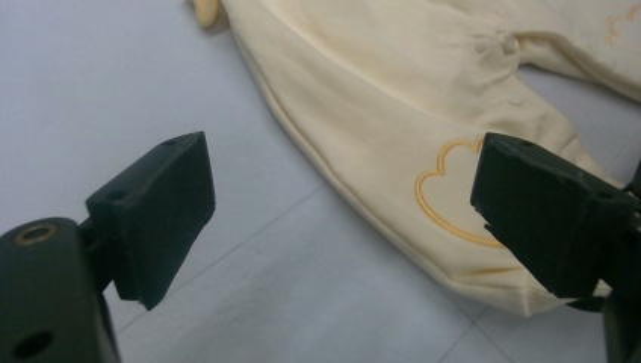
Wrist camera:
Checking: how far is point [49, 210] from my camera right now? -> Point [49, 210] sits about 15.7 cm away.
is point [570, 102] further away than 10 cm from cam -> yes
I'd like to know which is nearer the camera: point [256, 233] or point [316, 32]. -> That would be point [256, 233].
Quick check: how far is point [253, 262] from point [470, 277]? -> About 9.4 cm.
